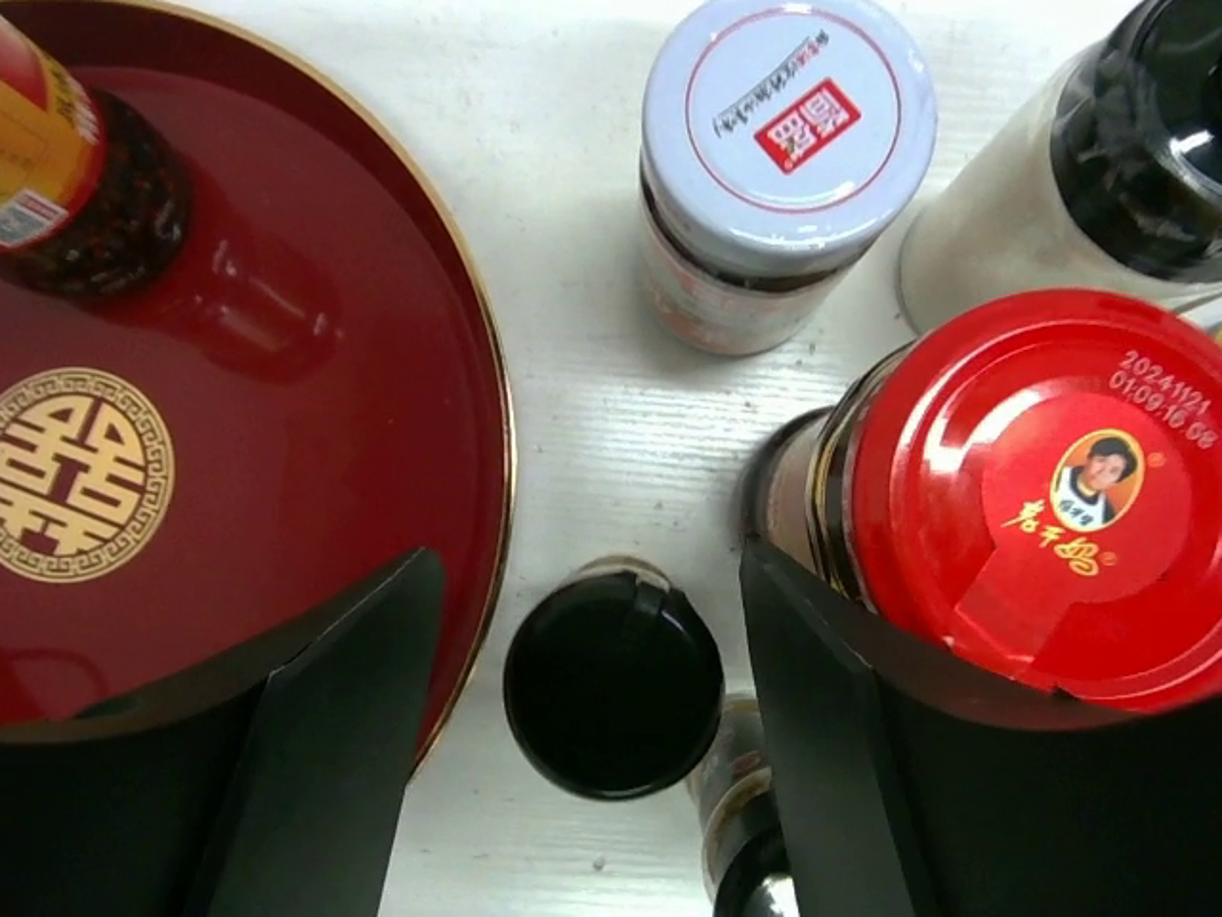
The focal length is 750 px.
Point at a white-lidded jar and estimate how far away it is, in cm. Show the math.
Position in the image: (791, 125)
Edge pixels: (642, 177), (923, 177)
Size in pixels = 923 - 642 = 281 px
True size ≈ 5.8 cm
Distance from the camera = focal length × true size / size in pixels = 750 × 5.8 / 281 = 15.5 cm
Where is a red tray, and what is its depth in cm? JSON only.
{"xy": [312, 354], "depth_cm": 24.6}
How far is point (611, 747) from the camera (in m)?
0.136
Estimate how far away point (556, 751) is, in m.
0.136
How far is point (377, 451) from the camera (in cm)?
24.2
